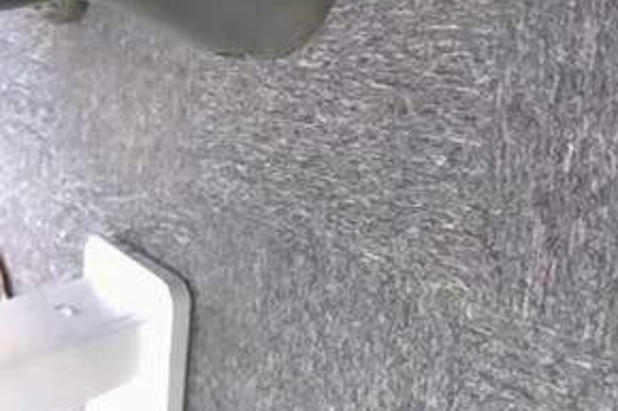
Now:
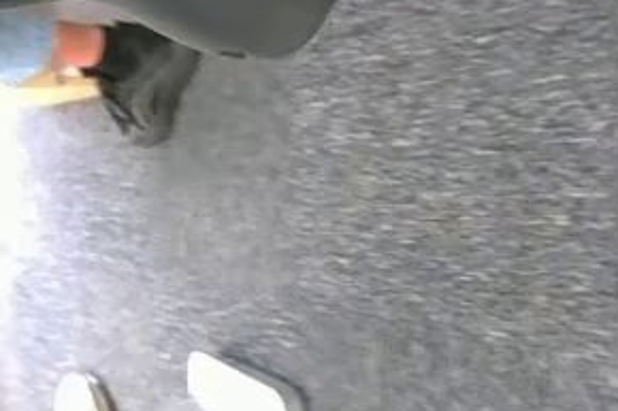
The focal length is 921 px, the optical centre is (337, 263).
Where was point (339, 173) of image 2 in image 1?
[244, 82]
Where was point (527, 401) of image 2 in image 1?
[392, 321]
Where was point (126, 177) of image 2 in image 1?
[34, 50]
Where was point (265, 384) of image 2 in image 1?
[156, 274]
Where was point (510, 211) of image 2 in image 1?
[396, 145]
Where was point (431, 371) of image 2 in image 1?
[310, 282]
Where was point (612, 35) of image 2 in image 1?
out of view
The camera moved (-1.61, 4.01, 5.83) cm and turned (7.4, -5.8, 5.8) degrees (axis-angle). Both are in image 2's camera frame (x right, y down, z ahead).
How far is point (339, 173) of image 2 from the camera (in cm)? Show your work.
In image 1: (244, 82)
Lens distortion: small
With the camera's turn undone = (244, 82) rotated by (-7.4, 5.8, -5.8) degrees = (327, 209)
Disparity in y = 209 - 173 = 36 px
Pixels from centre = 209 - 263 = -54 px
Depth = (focal length * move down - pixels from centre * move ahead) / disparity = (921 * 4.01 - (-54) * 5.83) / 36 = (3693.21 - (-314.82)) / 36 = 4008.03 / 36 = 111.3 cm
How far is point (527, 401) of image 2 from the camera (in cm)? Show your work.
In image 1: (392, 321)
Lens distortion: small
With the camera's turn undone = (392, 321) rotated by (-7.4, 5.8, -5.8) degrees = (500, 432)
Disparity in y = 432 - 401 = 31 px
Pixels from centre = 432 - 263 = 169 px
Depth = (focal length * move down - pixels from centre * move ahead) / disparity = (921 * 4.01 - 169 * 5.83) / 31 = (3693.21 - 985.27) / 31 = 2707.94 / 31 = 87.4 cm
